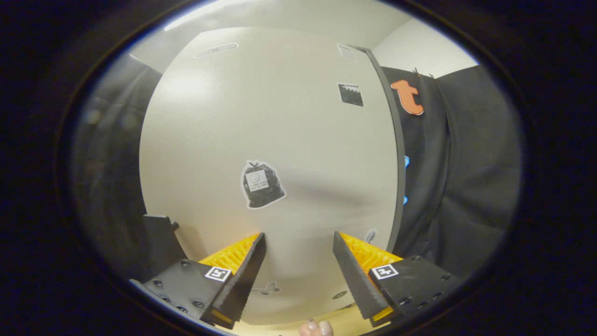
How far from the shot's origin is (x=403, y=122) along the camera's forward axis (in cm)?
60.8

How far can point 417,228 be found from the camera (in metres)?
0.667

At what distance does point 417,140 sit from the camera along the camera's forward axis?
0.606m

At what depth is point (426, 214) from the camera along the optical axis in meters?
0.645

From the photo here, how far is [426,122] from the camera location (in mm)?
573

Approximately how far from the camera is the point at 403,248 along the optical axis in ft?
2.318

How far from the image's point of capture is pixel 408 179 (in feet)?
2.121

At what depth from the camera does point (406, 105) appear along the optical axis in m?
0.584

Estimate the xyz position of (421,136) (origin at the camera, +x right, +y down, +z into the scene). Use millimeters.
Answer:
(622, -225, 595)

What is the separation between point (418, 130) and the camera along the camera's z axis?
23.44 inches
